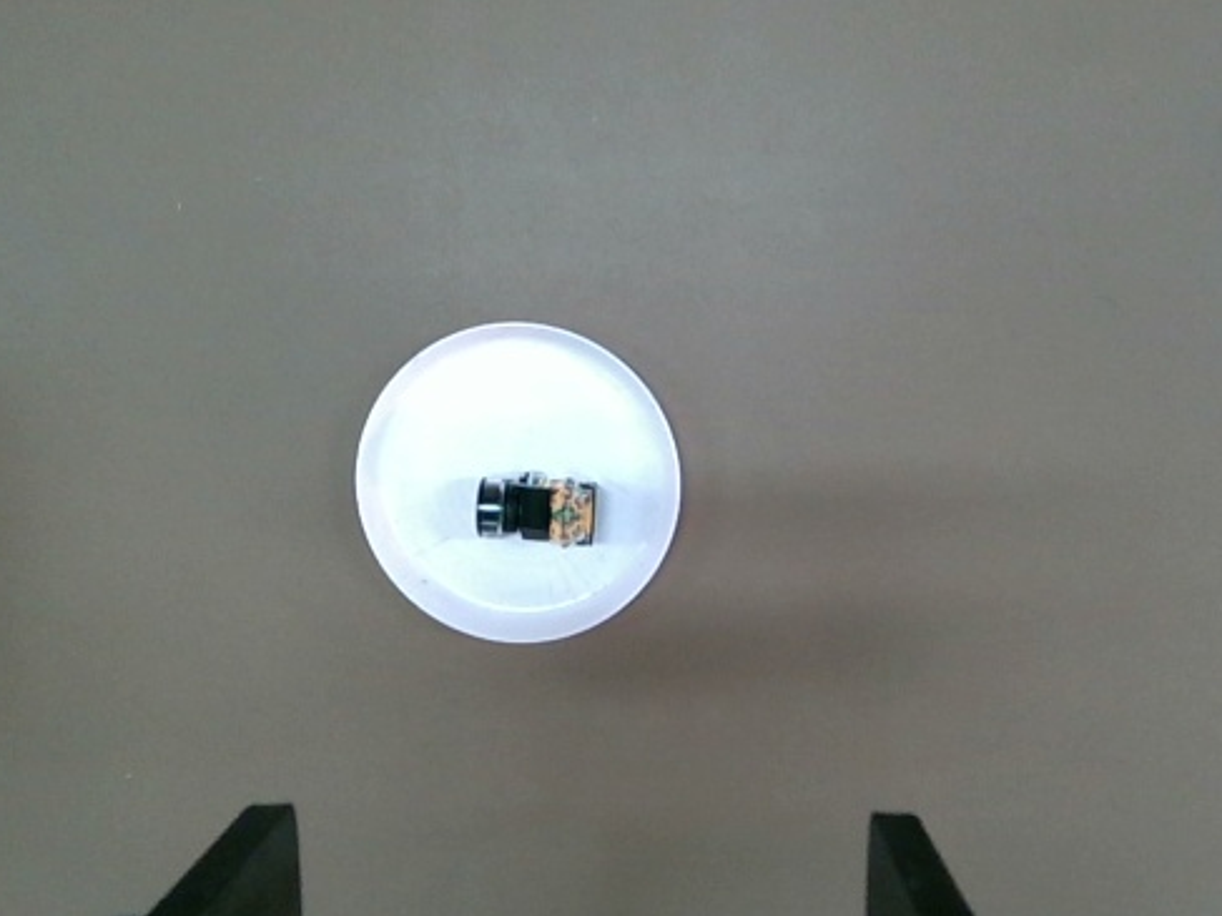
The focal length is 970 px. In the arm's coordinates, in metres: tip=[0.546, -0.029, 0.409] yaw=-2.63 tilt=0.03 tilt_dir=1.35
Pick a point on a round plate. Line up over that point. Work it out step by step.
Round plate: pixel (503, 402)
Going straight down, the gripper lands at: (643, 491)
Gap right in the picture ≈ -0.081 m
Gap up in the picture ≈ 0.052 m
Picture right, in the arm's axes = (cos(yaw), sin(yaw)) = (cos(-2.63), sin(-2.63)) = (-0.872, -0.490)
Picture up, in the arm's axes = (-sin(yaw), cos(yaw)) = (0.490, -0.872)
Move = gap right * picture right + gap up * picture up = -0.081 * (-0.872, -0.490) + 0.052 * (0.490, -0.872) = (0.096, -0.006) m
Target = tip + move = (0.546, -0.029) + (0.096, -0.006) = (0.642, -0.035) m
Distance to move = sqrt(0.096^2 + (-0.006)^2) = 0.096 m
Lined up before the move (within 0.02 m)? 0.096 >= 0.02, so no
